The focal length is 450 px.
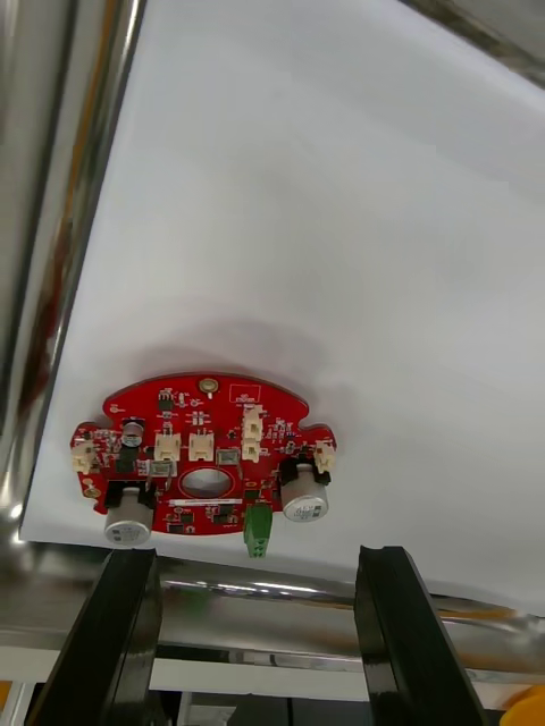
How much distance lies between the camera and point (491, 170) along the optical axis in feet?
0.440

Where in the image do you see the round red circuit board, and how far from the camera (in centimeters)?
[226,421], 14.7 centimeters

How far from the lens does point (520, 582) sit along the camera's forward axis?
0.809ft

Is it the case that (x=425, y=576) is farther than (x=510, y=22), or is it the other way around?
(x=425, y=576)

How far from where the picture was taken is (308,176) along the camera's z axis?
12.7 centimetres

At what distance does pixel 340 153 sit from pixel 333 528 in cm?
15.6

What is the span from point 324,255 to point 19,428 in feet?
0.370

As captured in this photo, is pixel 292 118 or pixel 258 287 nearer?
pixel 292 118

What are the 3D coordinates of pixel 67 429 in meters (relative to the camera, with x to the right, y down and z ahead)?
(-0.068, 0.027, 0.155)

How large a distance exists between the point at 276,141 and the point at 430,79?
0.045 metres

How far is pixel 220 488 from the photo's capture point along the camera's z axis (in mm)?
172

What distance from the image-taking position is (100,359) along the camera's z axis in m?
0.144

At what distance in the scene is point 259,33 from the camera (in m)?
0.109

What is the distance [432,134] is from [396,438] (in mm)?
111

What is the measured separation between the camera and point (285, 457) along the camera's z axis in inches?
6.31

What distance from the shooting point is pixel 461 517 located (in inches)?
8.31

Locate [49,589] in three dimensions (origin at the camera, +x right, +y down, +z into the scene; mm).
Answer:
(-83, 92, 172)

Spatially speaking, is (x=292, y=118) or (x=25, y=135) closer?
(x=25, y=135)
